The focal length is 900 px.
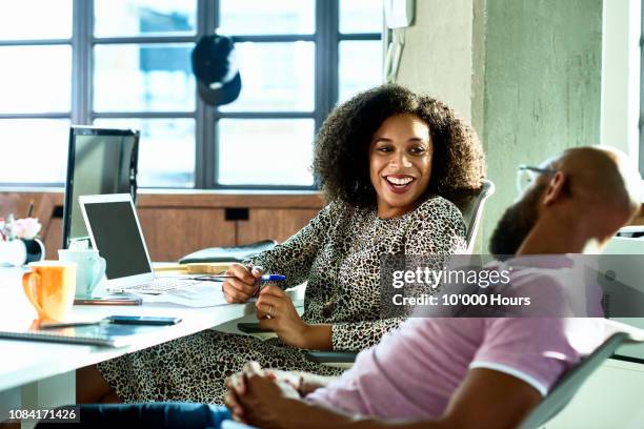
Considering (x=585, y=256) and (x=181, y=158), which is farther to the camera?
(x=181, y=158)

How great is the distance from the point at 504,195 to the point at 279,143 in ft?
8.83

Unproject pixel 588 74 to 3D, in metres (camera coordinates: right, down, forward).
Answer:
(0.93, -0.49, 3.13)

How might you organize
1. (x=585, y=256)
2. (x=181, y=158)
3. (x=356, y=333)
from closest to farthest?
(x=585, y=256) → (x=356, y=333) → (x=181, y=158)

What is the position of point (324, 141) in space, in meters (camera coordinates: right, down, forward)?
(0.01, -0.22, 2.65)

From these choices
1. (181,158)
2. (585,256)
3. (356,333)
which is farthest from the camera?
(181,158)

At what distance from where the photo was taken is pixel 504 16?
297 cm

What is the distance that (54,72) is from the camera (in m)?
5.68

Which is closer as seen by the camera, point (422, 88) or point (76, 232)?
point (76, 232)

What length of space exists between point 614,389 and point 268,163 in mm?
3510

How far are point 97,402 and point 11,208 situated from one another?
3.22 metres

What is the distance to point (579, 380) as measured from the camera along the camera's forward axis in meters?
1.18

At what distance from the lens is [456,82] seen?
3102 millimetres

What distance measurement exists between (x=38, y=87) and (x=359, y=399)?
4.90m

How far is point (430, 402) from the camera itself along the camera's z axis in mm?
1218

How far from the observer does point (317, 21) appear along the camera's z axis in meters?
5.38

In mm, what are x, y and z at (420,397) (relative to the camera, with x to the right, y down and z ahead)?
(134, 251, 1230)

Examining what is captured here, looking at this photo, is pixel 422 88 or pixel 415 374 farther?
pixel 422 88

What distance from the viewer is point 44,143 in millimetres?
5703

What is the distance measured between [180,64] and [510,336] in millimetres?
4697

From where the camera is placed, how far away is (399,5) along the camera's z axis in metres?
3.47

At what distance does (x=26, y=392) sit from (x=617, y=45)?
210 cm

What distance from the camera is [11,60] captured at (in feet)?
18.7
